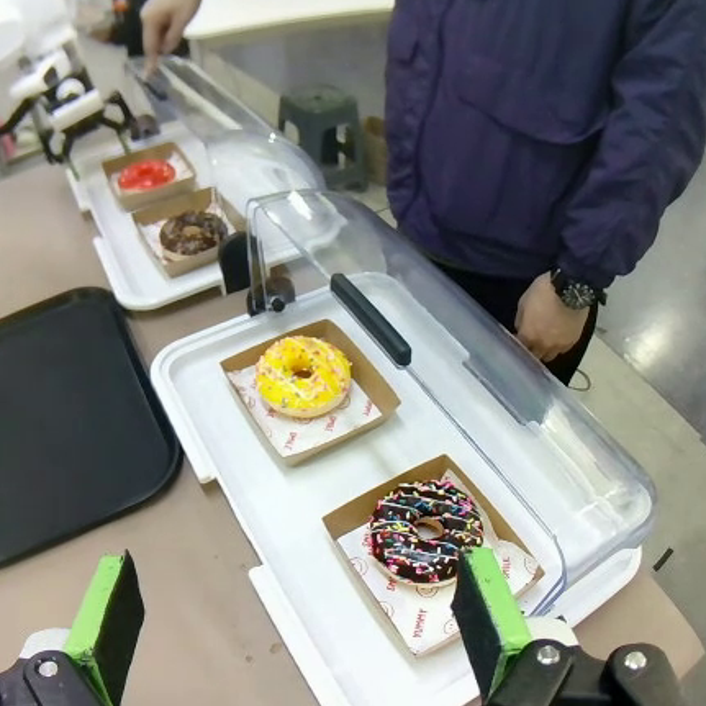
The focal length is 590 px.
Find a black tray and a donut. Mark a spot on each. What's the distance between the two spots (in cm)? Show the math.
Black tray: pixel (51, 434), depth ≈ 57.8 cm
Donut: pixel (416, 561), depth ≈ 45.2 cm
Offset across the image ≈ 37.4 cm
Depth offset = 57.8 - 45.2 = 12.6 cm
Straight-line distance = √(offset across the image² + depth offset²) = √(37.4² + 12.6²) = 39.5 cm
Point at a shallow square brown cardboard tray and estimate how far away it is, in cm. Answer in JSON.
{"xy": [372, 382], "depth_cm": 58.9}
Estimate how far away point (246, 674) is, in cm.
42.2
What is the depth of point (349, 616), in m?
0.45
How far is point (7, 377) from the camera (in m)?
0.63
